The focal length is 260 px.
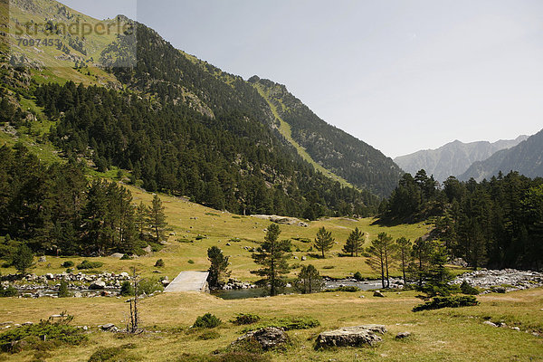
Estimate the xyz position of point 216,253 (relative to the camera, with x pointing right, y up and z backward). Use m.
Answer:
(-11.18, -14.88, -53.56)

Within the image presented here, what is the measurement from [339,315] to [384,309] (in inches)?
247

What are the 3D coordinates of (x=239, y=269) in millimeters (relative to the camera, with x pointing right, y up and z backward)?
(-8169, -22435, -66688)

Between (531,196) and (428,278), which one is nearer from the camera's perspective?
(428,278)

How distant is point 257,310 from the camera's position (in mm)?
32594

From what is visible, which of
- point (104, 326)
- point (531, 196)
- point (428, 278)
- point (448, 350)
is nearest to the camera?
point (448, 350)

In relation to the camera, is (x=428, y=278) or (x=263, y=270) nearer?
(x=428, y=278)

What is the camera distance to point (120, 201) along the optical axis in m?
71.9

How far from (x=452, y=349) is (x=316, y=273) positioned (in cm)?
3630

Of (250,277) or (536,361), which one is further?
(250,277)

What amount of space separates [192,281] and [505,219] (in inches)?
3553

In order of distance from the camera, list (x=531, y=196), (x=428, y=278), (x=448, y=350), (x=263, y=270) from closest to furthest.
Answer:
(x=448, y=350) < (x=428, y=278) < (x=263, y=270) < (x=531, y=196)

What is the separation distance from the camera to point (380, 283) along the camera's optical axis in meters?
63.0

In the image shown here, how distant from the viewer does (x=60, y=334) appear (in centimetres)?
2120

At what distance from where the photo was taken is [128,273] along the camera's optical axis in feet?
180

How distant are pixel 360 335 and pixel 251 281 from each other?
45.4 metres

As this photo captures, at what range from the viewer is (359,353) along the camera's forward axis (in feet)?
50.5

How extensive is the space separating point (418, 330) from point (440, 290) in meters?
15.1

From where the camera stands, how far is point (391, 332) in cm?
1880

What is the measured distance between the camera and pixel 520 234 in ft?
237

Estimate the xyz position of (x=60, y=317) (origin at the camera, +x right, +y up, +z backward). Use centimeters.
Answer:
(-2193, -1413, -2722)

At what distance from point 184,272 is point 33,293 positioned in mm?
23671

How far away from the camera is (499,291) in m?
41.0
